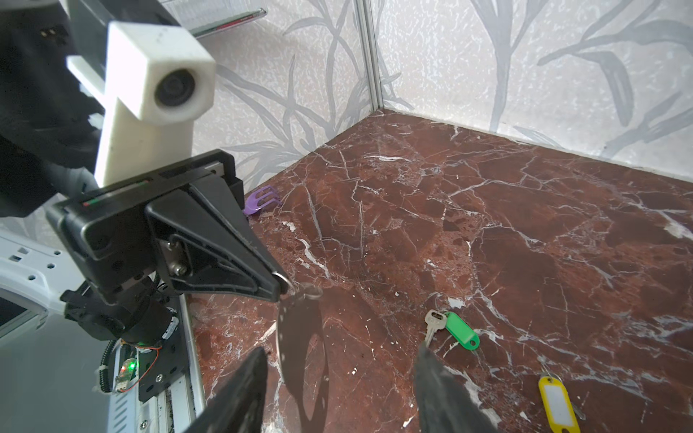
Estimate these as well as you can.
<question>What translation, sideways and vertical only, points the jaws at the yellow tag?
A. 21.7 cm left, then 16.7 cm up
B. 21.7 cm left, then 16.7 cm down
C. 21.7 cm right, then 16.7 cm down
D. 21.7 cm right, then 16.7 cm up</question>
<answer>C</answer>
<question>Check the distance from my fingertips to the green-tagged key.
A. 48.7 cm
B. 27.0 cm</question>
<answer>B</answer>
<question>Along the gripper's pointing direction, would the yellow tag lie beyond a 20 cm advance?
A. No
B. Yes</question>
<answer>A</answer>
